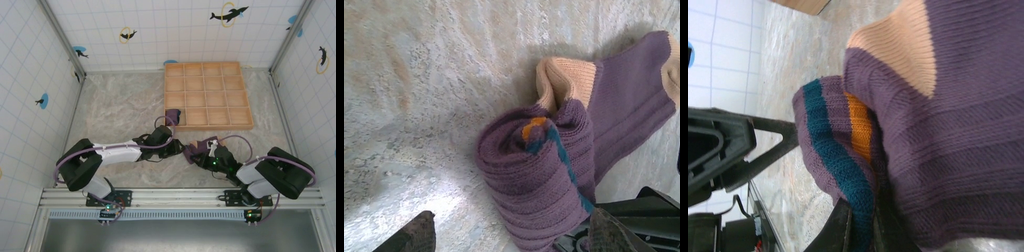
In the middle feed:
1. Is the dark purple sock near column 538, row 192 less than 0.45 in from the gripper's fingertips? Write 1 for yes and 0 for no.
0
